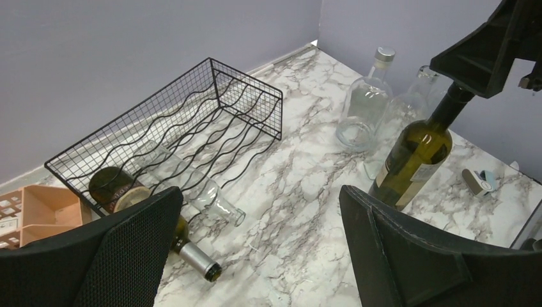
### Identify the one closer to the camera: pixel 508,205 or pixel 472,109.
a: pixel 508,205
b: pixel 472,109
a

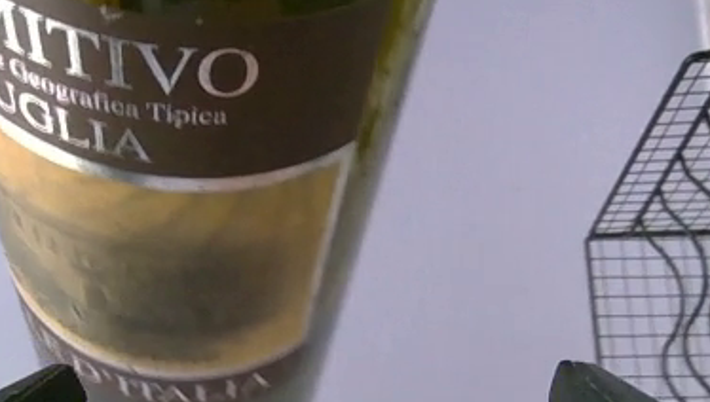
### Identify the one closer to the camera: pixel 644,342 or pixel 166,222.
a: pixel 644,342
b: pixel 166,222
b

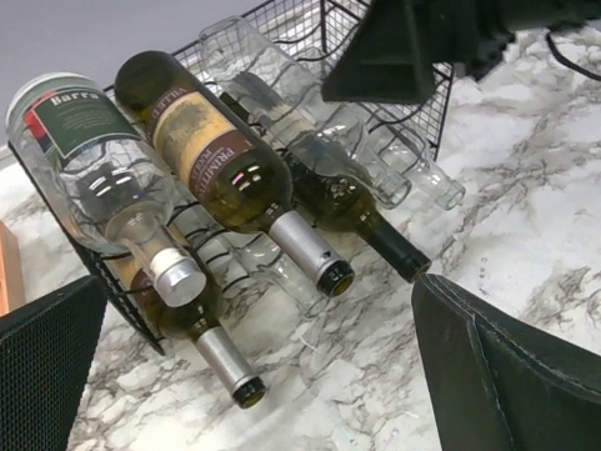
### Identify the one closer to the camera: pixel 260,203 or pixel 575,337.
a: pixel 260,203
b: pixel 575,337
a

